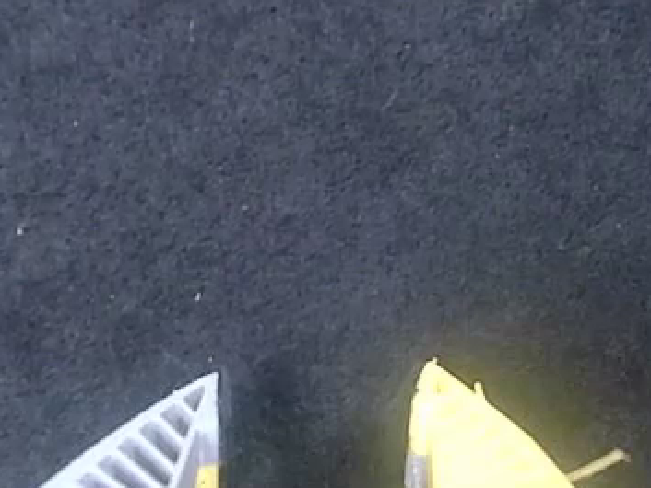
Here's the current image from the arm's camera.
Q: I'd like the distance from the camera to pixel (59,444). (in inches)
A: 5.4 in
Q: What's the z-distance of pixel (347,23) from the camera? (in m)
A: 0.145 m
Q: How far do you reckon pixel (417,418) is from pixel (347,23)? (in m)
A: 0.069 m
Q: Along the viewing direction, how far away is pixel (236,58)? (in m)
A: 0.142 m
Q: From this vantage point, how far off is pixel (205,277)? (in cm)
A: 14.2 cm
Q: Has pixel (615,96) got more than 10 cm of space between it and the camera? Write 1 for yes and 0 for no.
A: 1
